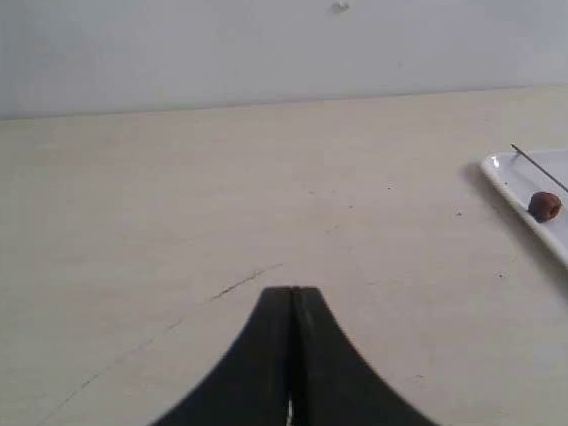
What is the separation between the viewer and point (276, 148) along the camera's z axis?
0.58 metres

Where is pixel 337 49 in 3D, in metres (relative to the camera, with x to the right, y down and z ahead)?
(0.071, -0.219, 0.653)

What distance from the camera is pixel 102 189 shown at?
0.52 m

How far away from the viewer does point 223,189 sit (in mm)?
509

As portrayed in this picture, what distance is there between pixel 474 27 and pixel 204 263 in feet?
1.62

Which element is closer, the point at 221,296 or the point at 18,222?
the point at 221,296

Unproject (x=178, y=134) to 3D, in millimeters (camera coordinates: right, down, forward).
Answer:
(-132, -99, 615)

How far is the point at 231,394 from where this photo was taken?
0.242 feet

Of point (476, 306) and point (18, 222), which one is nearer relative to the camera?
point (476, 306)

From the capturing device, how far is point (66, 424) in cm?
30.3

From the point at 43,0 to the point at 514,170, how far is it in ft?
1.85

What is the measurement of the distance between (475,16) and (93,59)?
498 millimetres

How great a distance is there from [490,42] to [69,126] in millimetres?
573

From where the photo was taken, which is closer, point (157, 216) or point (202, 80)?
point (157, 216)

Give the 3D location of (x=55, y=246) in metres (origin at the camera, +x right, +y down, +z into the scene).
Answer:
(-0.199, 0.029, 0.440)

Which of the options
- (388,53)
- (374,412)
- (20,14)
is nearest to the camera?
(374,412)

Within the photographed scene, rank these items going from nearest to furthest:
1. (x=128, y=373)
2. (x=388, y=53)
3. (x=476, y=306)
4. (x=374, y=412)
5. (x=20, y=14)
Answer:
(x=374, y=412), (x=128, y=373), (x=476, y=306), (x=20, y=14), (x=388, y=53)

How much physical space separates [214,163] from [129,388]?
286 millimetres

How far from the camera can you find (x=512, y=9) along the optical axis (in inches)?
25.34

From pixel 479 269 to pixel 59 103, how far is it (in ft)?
1.83

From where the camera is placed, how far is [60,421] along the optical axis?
30.5 centimetres

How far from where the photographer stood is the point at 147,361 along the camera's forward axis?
0.34 metres

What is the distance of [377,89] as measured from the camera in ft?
2.29
